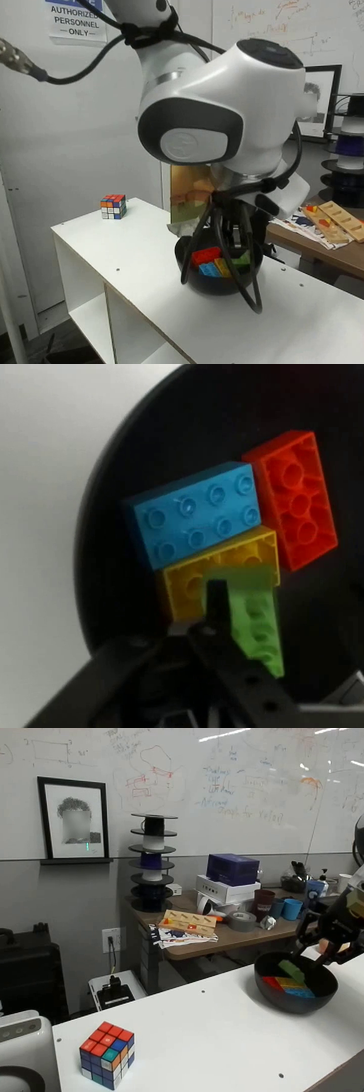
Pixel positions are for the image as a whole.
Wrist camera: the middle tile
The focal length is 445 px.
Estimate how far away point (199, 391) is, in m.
0.163
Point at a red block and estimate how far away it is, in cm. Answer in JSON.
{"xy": [299, 501], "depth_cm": 19.8}
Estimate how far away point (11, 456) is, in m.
0.191
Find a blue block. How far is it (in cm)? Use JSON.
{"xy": [196, 515], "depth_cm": 17.9}
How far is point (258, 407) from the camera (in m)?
0.181
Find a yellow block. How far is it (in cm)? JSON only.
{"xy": [185, 593], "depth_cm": 18.4}
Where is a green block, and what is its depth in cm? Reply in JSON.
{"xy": [263, 625], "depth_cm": 16.9}
